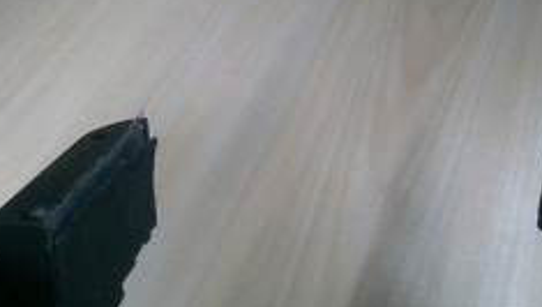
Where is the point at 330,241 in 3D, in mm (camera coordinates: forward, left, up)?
(145, -17, -25)

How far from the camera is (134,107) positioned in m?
0.165

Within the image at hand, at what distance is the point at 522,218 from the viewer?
0.487ft

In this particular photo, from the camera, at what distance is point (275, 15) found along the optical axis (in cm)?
18.5

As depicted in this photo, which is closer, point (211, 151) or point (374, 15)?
point (211, 151)

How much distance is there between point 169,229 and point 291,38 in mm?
80

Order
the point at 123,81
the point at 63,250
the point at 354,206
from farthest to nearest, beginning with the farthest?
the point at 123,81 > the point at 354,206 > the point at 63,250

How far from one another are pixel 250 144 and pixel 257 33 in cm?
4.6

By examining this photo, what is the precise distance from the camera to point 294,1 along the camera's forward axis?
0.188 m

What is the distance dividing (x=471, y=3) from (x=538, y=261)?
102 millimetres

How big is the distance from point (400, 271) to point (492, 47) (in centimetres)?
9.4

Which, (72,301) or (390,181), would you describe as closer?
(72,301)

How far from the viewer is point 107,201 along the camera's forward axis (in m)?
0.079

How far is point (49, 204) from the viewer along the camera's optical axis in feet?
0.227

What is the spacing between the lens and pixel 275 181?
153mm

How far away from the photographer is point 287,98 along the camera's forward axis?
168 millimetres

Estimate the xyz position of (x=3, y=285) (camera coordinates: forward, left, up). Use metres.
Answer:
(0.068, 0.034, -0.017)

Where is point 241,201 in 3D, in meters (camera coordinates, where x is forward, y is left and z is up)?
(0.150, 0.008, -0.014)

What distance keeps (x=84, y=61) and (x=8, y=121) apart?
0.031 metres

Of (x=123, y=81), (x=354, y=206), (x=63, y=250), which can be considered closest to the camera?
(x=63, y=250)

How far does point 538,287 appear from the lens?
13.9 cm

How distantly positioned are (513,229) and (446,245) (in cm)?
2.2
